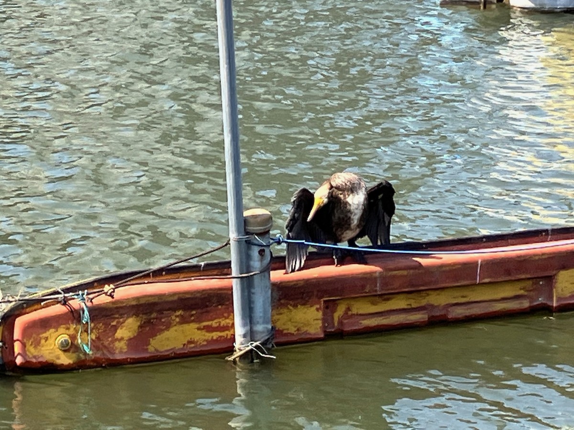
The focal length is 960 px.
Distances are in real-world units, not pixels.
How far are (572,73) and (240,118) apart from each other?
6207 millimetres

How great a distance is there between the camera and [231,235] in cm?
698

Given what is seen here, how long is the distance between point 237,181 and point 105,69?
1088 cm

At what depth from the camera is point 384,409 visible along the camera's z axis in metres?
6.95

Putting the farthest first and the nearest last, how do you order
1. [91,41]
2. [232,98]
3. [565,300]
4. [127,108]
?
[91,41] → [127,108] → [565,300] → [232,98]

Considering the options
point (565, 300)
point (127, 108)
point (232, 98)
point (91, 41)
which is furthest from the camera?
point (91, 41)

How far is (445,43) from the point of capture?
19.2 m

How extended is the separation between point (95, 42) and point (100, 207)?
29.8 ft

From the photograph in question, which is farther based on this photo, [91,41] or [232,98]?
[91,41]

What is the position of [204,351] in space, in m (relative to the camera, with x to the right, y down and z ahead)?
(-0.64, 1.06, 7.39)

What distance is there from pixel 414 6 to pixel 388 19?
166 centimetres

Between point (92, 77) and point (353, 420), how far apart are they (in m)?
11.2

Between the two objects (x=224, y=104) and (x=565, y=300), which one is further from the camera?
(x=565, y=300)

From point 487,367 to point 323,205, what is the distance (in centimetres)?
181

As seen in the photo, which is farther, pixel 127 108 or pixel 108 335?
pixel 127 108

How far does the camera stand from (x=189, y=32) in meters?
20.1

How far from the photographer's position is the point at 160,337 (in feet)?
23.7

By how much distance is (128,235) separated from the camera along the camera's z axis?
1015 centimetres

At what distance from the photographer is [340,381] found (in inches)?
287

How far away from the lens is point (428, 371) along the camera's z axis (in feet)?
24.4

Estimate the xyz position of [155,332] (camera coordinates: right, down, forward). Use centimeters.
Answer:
(-99, 89, 720)

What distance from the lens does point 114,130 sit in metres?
13.8

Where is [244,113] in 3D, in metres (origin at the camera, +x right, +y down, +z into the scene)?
(-0.65, -1.55, 14.61)
